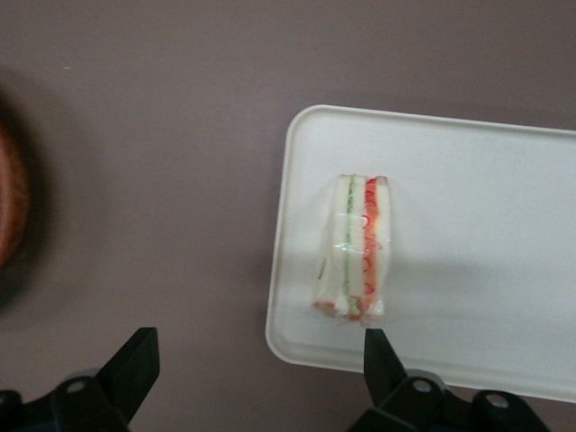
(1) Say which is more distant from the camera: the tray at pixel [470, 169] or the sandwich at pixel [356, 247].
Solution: I think the tray.
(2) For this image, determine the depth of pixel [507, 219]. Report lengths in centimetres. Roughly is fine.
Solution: Depth: 34 centimetres.
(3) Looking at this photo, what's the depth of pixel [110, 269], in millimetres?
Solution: Pixel [110, 269] sits about 384 millimetres away.
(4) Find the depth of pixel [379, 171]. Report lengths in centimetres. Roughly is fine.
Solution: 35 centimetres.
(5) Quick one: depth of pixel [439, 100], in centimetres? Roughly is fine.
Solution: I'd estimate 34 centimetres.
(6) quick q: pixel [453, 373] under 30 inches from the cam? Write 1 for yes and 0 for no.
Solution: 1
